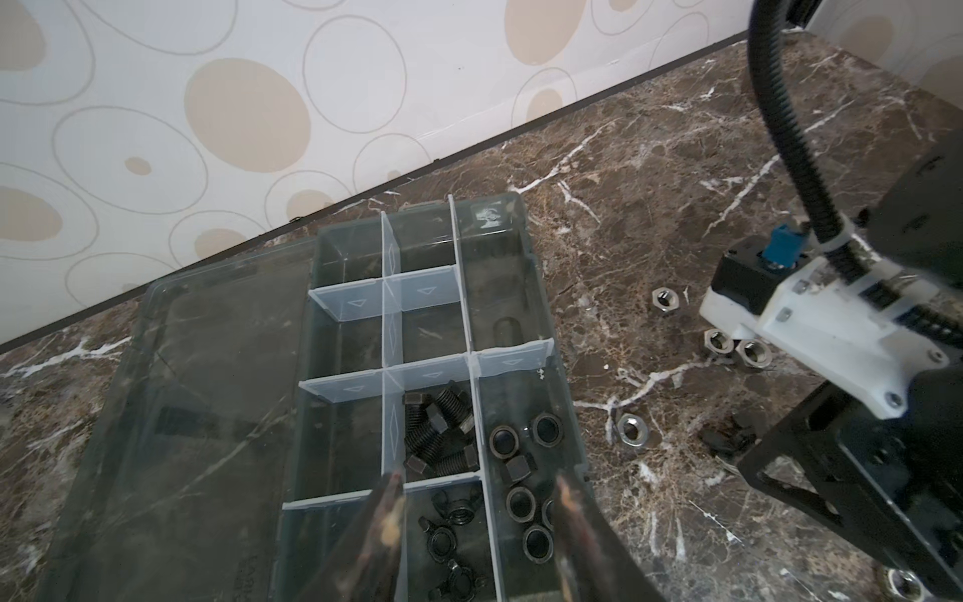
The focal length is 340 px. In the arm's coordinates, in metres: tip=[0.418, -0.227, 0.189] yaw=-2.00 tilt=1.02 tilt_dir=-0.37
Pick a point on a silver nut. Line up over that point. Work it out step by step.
Silver nut: pixel (663, 295)
Where the gripper would land: (502, 506)
Error right in the picture ≈ 0.152 m
Error up in the picture ≈ 0.153 m
Picture right, in the arm's axes = (cos(yaw), sin(yaw)) = (cos(-2.00), sin(-2.00)) = (-0.416, -0.909)
Picture up, in the arm's axes = (-sin(yaw), cos(yaw)) = (0.909, -0.416)
Move = error right · picture right + error up · picture up = 0.152 · (-0.416, -0.909) + 0.153 · (0.909, -0.416) = (0.076, -0.202) m
Goal = tip + move = (0.418, -0.227) + (0.076, -0.202) = (0.494, -0.429) m
Length of the move = √(0.076² + (-0.202)²) = 0.216 m
Already lined up (within 0.02 m)? 0.216 ≥ 0.02, so no
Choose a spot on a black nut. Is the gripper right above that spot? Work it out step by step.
Black nut: pixel (546, 425)
Where the gripper would land: (502, 506)
Error right in the picture ≈ 0.036 m
Error up in the picture ≈ 0.049 m
Picture right, in the arm's axes = (cos(yaw), sin(yaw)) = (cos(-2.00), sin(-2.00)) = (-0.416, -0.909)
Picture up, in the arm's axes = (-sin(yaw), cos(yaw)) = (0.909, -0.416)
Move = error right · picture right + error up · picture up = 0.036 · (-0.416, -0.909) + 0.049 · (0.909, -0.416) = (0.030, -0.053) m
Goal = tip + move = (0.418, -0.227) + (0.030, -0.053) = (0.448, -0.280) m
Length of the move = √(0.030² + (-0.053)²) = 0.061 m
Lined up (within 0.02 m)? 0.061 ≥ 0.02, so no
